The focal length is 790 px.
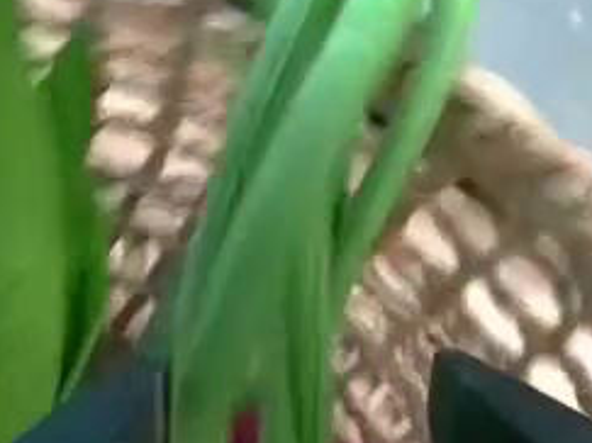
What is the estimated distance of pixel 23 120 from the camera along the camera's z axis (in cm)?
22.9

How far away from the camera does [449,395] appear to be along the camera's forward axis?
10.1 cm

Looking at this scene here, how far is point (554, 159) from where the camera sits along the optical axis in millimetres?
192

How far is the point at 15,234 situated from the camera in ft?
0.75

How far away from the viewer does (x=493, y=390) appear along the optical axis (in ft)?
0.30

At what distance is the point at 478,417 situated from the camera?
9.0cm

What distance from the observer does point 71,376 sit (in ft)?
0.78
